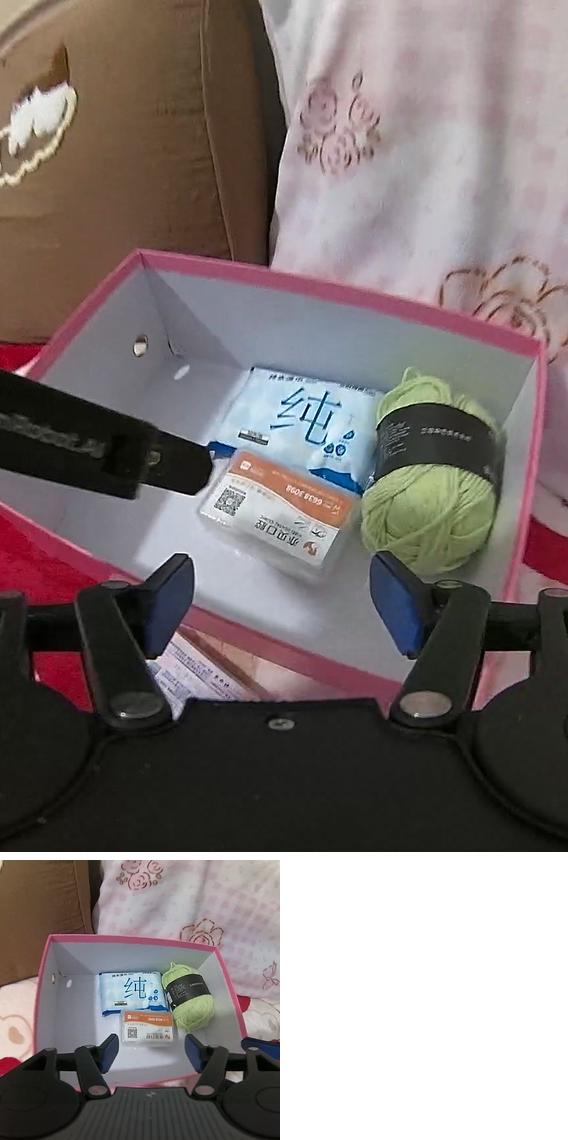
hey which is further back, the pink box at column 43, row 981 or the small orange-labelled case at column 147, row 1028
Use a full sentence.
Out of the pink box at column 43, row 981 and the small orange-labelled case at column 147, row 1028, the one further from the camera is the small orange-labelled case.
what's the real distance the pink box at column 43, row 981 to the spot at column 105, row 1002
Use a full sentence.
Between the pink box at column 43, row 981 and the spot at column 105, row 1002, the distance is 11.6 cm.
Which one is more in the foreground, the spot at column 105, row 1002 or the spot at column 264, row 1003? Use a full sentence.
Out of the spot at column 105, row 1002 and the spot at column 264, row 1003, closest to the camera is the spot at column 105, row 1002.
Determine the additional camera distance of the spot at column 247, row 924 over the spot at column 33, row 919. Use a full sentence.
The extra depth of the spot at column 247, row 924 over the spot at column 33, row 919 is 6.3 cm.
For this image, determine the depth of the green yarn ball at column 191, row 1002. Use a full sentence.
Seen from the camera, the green yarn ball at column 191, row 1002 lies at a depth of 28.8 cm.
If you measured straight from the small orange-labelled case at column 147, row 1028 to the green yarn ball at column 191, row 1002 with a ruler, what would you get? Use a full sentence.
Measured in 3D, the distance from the small orange-labelled case at column 147, row 1028 to the green yarn ball at column 191, row 1002 is 8.2 cm.
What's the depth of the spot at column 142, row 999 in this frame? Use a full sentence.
The distance between the camera and the spot at column 142, row 999 comes out to 31.8 cm.
